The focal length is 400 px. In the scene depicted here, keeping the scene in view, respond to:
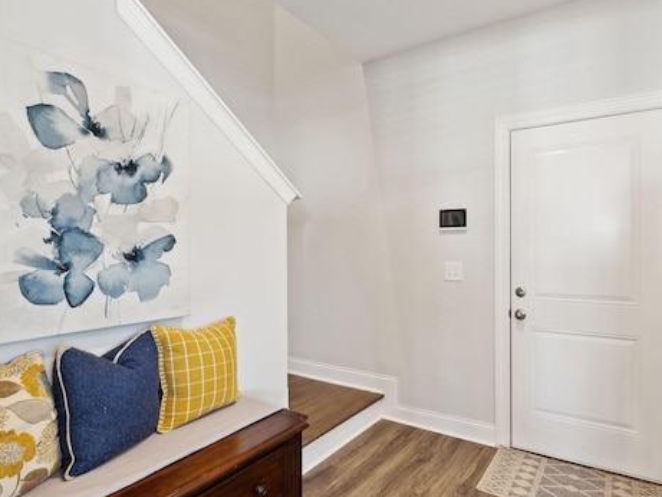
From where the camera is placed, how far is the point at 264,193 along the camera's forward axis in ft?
6.76

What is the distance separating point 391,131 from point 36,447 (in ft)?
8.36

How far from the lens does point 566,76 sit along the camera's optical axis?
7.23 ft

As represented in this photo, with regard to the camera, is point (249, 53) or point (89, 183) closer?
point (89, 183)

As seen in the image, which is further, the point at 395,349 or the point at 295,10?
the point at 395,349

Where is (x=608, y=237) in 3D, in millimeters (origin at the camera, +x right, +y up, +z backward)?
(1545, 60, -2089)

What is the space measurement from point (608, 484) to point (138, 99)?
9.47ft

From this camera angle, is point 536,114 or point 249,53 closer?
point 536,114

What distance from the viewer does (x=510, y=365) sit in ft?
8.02

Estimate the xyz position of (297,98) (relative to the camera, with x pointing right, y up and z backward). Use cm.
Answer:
(-27, 129, -351)

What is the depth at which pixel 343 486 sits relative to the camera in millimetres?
2223

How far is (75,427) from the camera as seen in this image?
1.26m

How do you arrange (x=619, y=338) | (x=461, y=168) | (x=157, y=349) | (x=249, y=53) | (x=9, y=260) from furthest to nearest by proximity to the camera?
1. (x=249, y=53)
2. (x=461, y=168)
3. (x=619, y=338)
4. (x=157, y=349)
5. (x=9, y=260)

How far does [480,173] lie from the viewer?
2.53m

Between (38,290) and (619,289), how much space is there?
8.51ft

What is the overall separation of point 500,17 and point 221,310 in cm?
235

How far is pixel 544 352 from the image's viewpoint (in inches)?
91.3

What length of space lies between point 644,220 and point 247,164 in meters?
2.08

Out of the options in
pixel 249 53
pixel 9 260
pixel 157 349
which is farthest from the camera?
pixel 249 53

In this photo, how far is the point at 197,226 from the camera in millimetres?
1802

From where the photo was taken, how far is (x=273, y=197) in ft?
6.89

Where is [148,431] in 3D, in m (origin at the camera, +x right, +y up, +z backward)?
(-0.60, -0.61, -1.44)

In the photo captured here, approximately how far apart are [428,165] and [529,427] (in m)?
1.81
